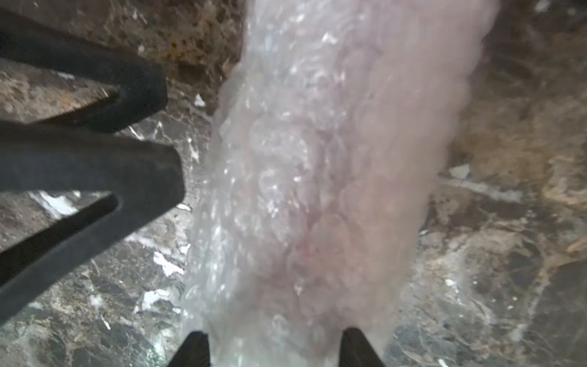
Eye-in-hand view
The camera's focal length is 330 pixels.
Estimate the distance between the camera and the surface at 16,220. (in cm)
~17.6 centimetres
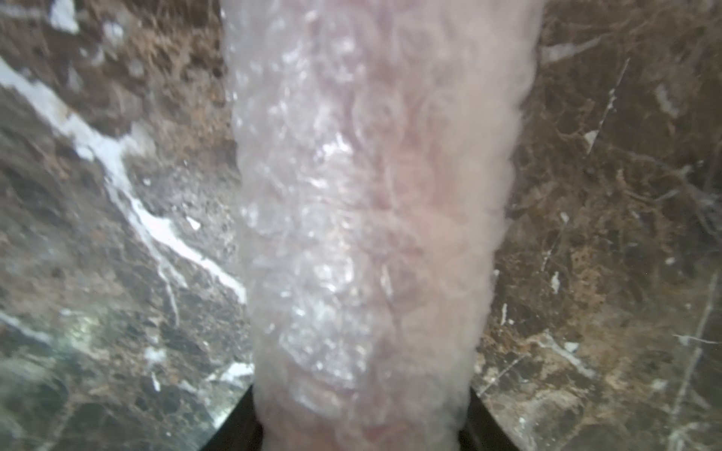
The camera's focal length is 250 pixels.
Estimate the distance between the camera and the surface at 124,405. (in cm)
~11.5 centimetres
